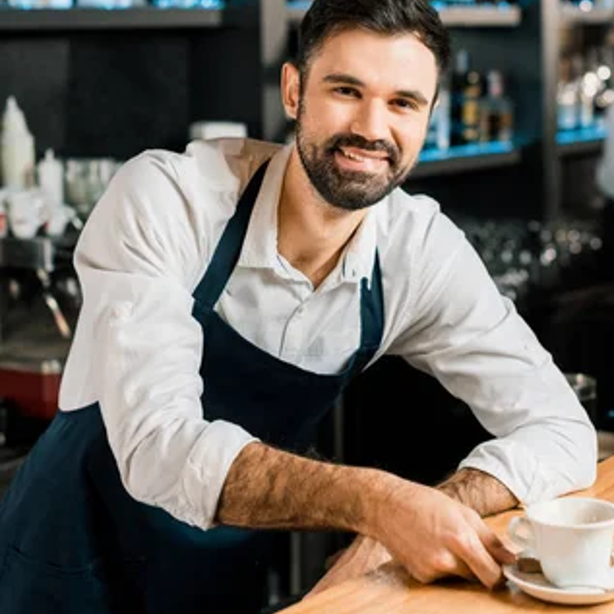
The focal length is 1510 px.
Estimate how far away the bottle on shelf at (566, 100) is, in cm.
616.4
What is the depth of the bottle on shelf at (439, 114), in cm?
516.8
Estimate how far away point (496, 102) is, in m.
5.43
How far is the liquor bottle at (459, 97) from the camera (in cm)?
535.9
